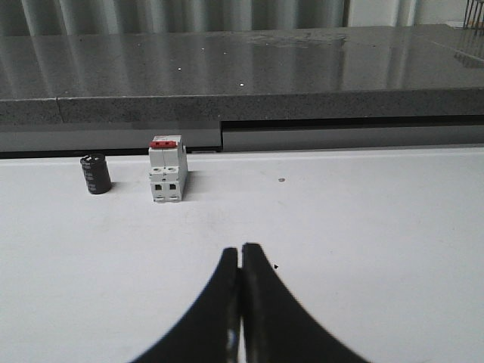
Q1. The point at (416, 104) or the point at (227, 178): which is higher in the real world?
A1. The point at (416, 104)

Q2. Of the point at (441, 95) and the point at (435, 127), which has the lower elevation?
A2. The point at (435, 127)

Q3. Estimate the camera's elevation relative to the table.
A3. 257 millimetres

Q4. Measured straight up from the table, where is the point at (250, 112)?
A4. 71 millimetres

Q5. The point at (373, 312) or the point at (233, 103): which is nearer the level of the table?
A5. The point at (373, 312)

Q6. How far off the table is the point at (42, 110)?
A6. 81 millimetres

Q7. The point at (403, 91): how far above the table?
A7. 95 millimetres

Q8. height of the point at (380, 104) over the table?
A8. 77 millimetres

